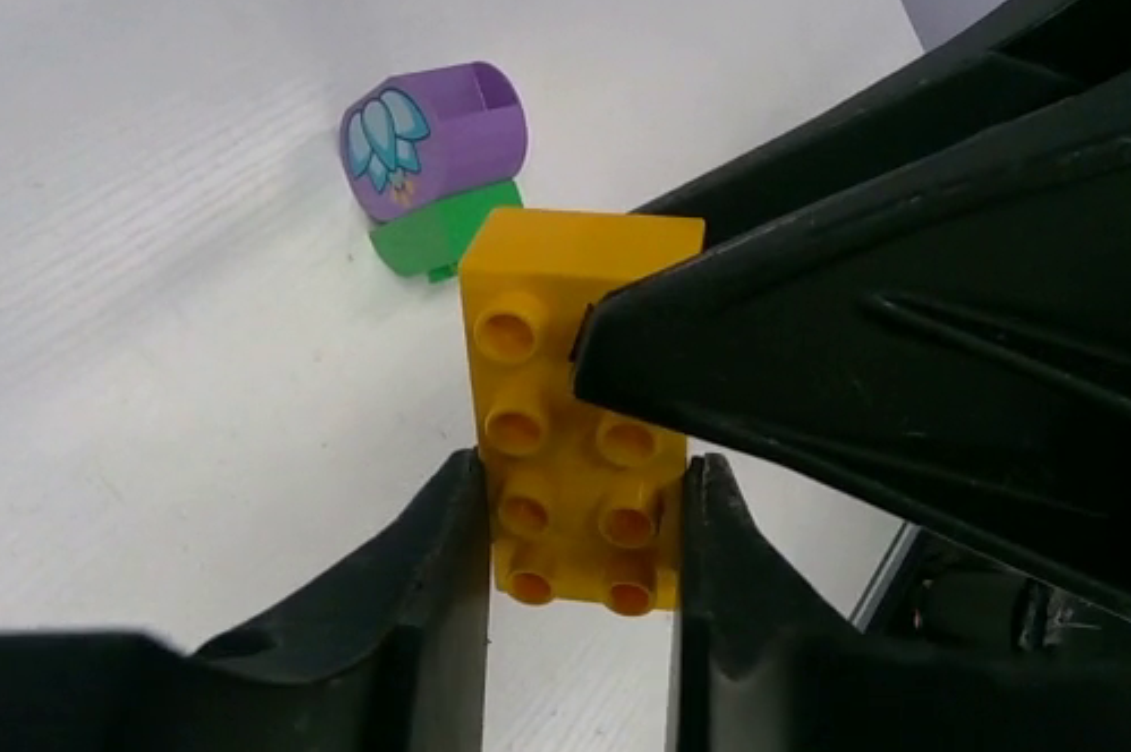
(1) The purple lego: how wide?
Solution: 1.4 inches
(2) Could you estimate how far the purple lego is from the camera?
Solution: 9.8 inches
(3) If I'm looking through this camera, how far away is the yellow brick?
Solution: 5.1 inches
